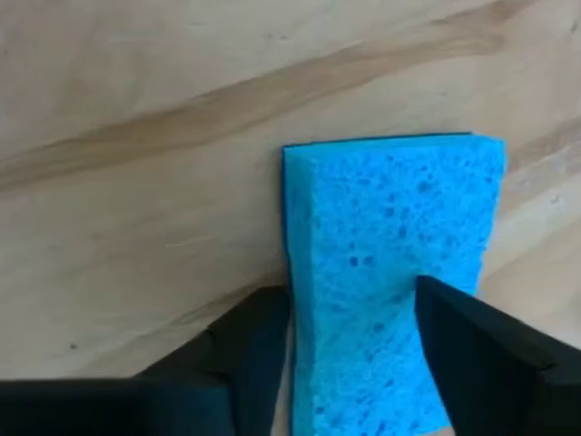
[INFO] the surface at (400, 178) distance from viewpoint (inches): 3.5
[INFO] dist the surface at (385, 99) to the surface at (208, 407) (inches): 2.8
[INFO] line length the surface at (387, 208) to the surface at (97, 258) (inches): 2.4
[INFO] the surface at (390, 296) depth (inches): 3.9
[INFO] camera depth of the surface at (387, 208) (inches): 3.5
